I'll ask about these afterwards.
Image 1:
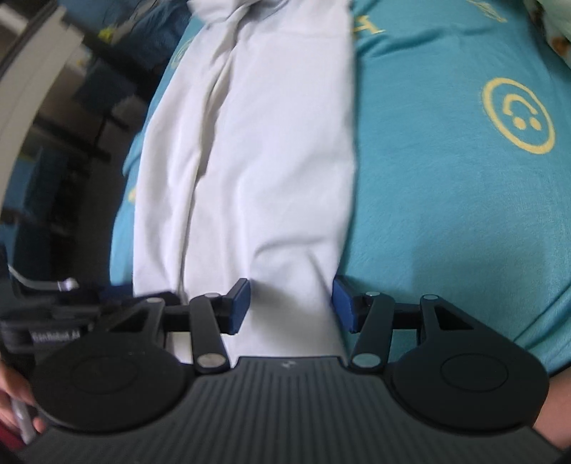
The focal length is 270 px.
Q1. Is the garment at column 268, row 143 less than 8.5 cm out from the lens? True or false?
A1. False.

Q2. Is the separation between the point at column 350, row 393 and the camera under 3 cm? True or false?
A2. False.

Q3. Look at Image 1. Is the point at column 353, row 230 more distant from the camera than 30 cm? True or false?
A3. False.

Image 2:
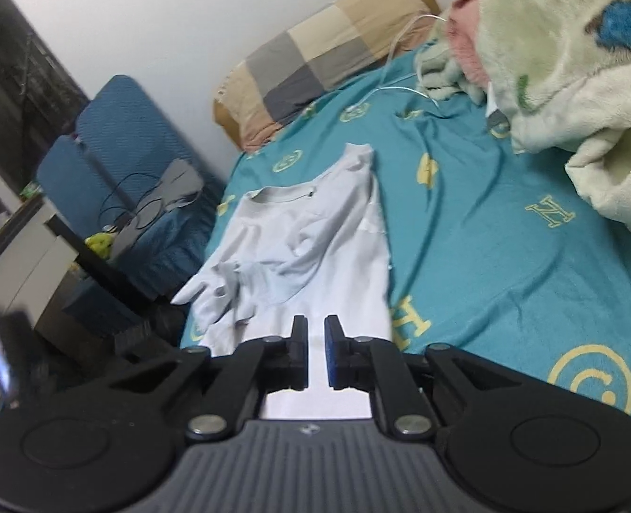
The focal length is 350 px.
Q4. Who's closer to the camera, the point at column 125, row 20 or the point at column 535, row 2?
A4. The point at column 535, row 2.

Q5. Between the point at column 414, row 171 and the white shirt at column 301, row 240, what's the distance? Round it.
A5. 18 cm.

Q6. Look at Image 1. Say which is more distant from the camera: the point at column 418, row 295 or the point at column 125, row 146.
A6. The point at column 125, row 146.

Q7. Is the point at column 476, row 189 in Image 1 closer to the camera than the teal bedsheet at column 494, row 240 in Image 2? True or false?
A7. True.

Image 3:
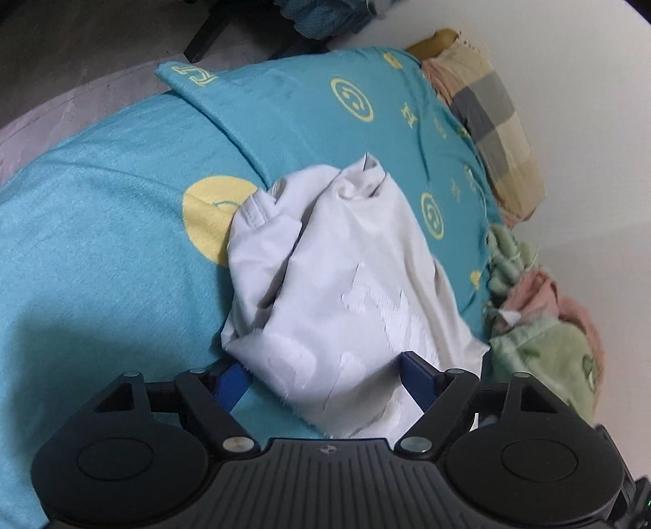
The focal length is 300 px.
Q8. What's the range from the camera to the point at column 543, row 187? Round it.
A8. 97 cm.

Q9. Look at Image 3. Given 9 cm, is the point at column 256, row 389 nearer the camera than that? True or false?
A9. False.

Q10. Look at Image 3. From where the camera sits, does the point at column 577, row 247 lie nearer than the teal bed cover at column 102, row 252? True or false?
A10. False.

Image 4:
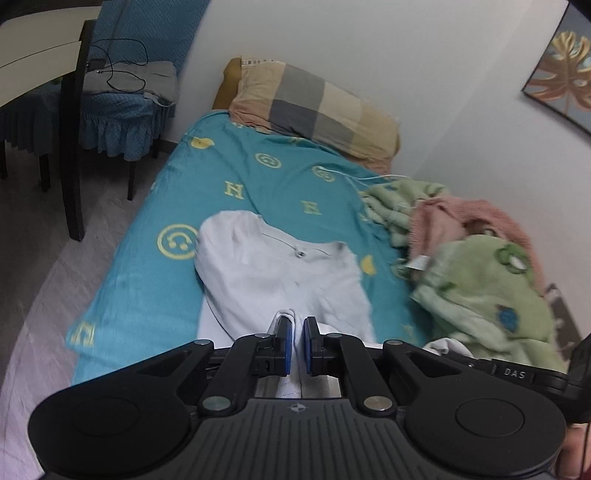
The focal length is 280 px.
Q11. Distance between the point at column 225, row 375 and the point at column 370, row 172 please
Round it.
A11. 101 cm.

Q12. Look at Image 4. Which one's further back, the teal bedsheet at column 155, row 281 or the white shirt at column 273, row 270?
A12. The white shirt.

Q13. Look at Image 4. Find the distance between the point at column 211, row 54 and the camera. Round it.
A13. 90 cm.

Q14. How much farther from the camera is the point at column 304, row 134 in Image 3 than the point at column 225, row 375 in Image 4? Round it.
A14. 18 cm.

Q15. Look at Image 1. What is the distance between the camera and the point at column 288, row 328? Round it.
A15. 16 cm.

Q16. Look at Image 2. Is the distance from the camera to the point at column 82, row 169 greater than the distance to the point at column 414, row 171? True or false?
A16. True.

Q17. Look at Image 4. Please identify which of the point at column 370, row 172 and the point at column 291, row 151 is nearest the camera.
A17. The point at column 291, row 151.

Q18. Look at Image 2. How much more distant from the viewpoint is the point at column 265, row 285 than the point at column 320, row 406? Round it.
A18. 14 cm.

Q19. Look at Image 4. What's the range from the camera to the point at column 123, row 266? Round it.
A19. 36 cm.

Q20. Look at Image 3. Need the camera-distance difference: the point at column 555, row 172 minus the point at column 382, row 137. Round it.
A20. 62 cm.

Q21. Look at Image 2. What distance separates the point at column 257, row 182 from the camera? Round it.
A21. 76 cm.

